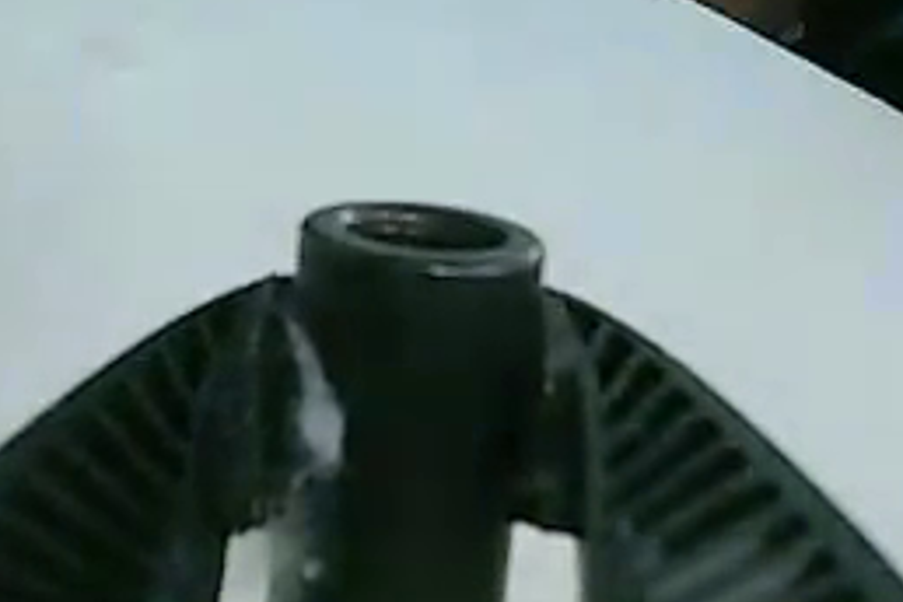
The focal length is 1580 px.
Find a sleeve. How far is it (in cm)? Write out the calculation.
Pixel: (407, 477)
Edge pixels: (290, 457), (531, 470)
Apparent span = √((531 − 290)² + (470 − 457)²) = 241 px
True span ≈ 1.9 cm
Depth = focal length × true span ÷ apparent span = 1580 × 1.9 ÷ 241 = 12.5 cm
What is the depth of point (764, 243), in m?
0.407
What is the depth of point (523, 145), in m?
0.422
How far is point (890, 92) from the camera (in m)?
0.741
